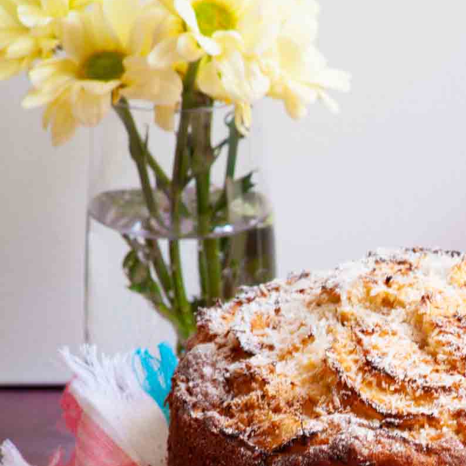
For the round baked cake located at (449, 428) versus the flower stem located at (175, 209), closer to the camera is the round baked cake.
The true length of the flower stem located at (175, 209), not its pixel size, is 128mm.
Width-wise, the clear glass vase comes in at 90mm.
